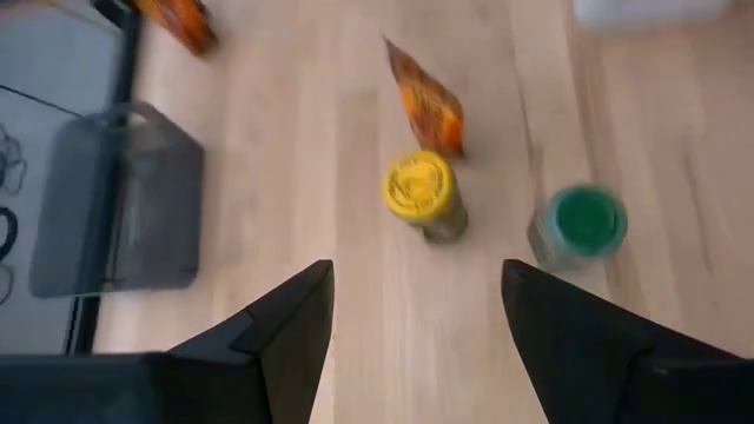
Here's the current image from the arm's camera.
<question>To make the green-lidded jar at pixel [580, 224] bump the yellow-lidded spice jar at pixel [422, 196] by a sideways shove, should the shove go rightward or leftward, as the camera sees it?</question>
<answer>leftward</answer>
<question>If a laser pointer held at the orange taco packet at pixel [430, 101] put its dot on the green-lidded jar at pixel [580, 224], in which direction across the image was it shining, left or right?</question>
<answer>right</answer>
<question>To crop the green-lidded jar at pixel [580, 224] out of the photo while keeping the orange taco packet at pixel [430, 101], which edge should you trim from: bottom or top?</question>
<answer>bottom</answer>
